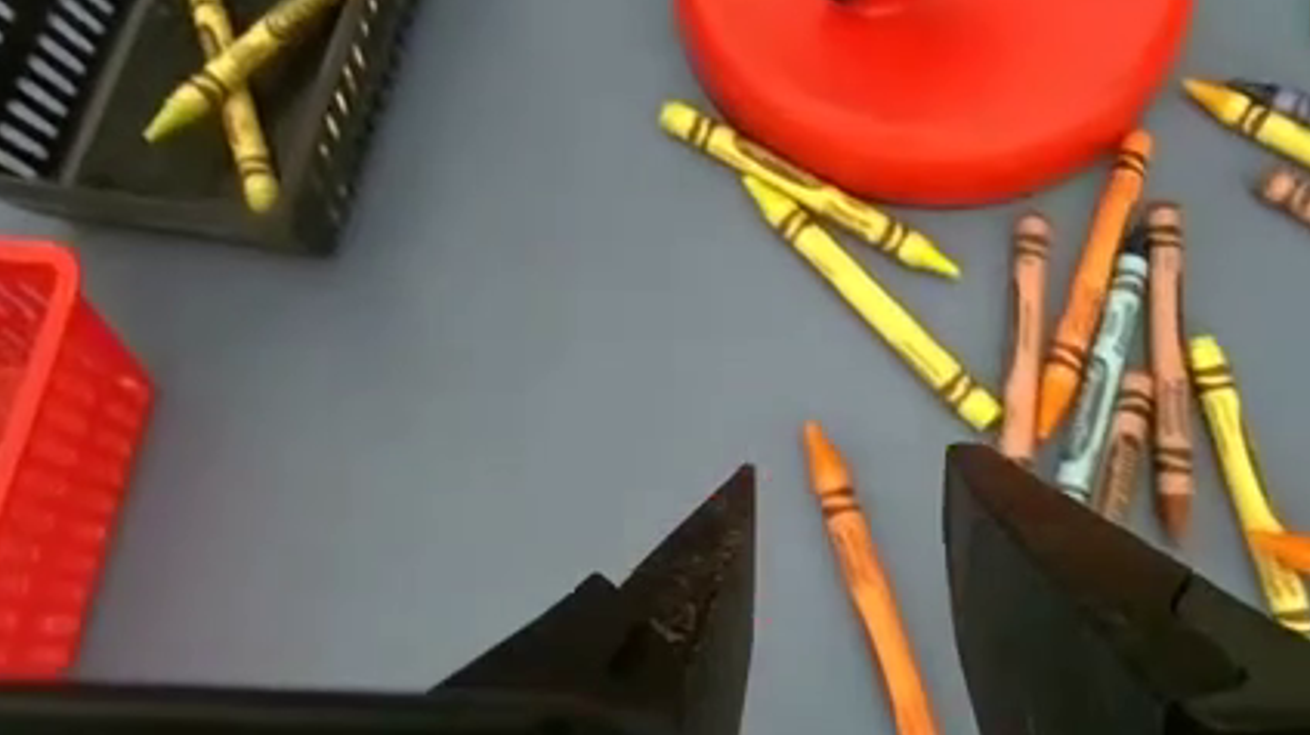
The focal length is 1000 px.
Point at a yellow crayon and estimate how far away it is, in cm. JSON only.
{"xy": [699, 128], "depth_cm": 27.4}
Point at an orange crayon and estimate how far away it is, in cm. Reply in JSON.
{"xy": [1132, 159], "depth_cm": 27.0}
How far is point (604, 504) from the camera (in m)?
0.247
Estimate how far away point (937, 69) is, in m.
0.259
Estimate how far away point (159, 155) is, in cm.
27.8
